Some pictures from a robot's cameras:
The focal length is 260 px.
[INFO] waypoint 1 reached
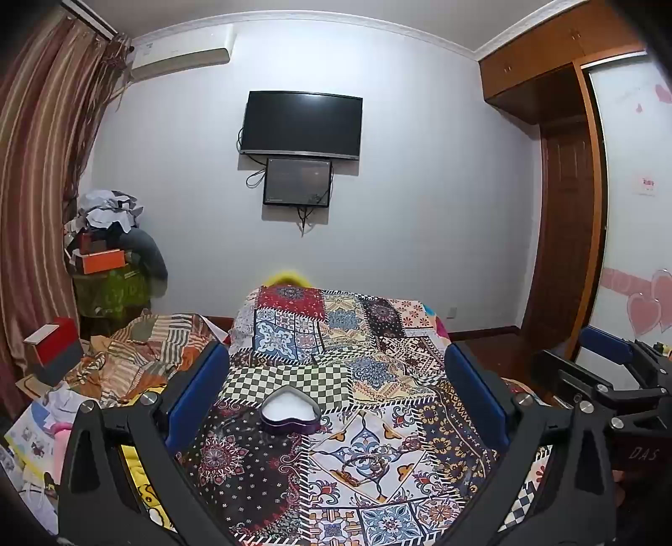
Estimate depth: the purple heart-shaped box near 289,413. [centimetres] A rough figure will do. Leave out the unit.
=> 38
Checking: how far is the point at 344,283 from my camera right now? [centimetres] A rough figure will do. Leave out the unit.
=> 171
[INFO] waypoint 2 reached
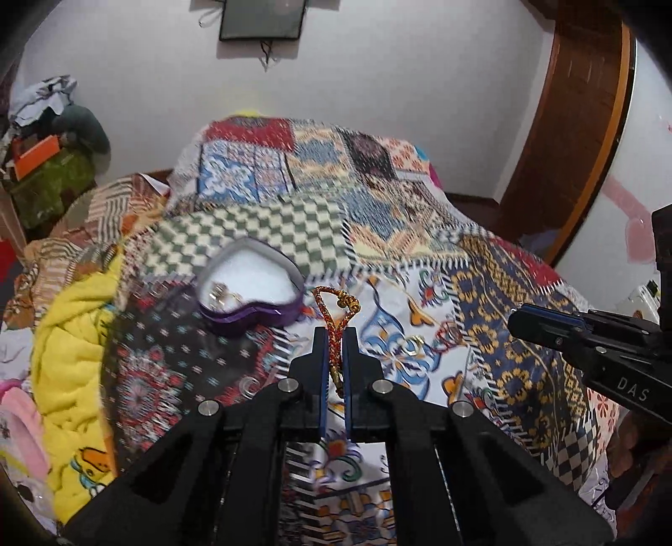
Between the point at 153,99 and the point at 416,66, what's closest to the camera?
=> point at 153,99
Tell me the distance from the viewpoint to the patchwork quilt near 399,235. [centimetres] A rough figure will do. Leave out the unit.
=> 34
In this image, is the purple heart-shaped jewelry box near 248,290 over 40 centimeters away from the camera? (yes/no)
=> no
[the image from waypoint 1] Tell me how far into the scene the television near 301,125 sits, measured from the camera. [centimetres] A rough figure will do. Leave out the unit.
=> 138
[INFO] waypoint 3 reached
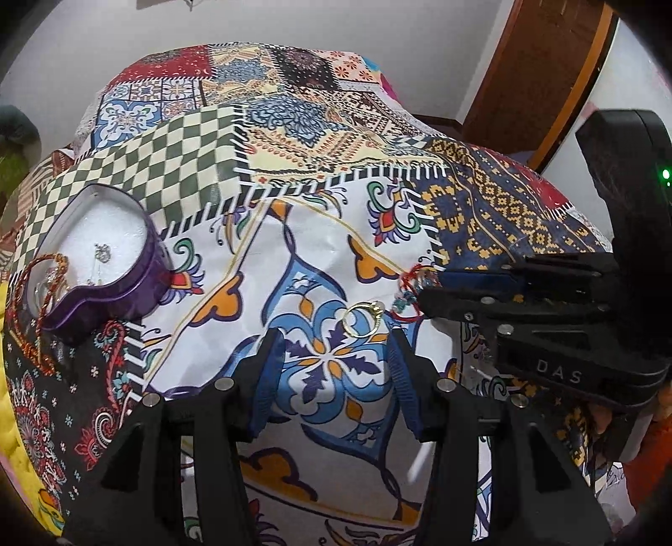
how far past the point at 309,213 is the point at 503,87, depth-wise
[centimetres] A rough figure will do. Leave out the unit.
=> 108
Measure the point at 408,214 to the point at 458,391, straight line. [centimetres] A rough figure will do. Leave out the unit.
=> 13
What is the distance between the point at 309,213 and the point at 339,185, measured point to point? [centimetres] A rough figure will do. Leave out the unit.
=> 3
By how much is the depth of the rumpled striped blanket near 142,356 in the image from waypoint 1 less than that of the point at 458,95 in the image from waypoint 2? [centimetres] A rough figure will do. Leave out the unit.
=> 57
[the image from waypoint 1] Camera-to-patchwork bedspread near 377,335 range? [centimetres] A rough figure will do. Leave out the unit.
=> 83
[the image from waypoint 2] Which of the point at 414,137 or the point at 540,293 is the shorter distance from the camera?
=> point at 540,293
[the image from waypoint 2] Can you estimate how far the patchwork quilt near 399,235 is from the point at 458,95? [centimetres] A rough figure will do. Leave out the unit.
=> 162
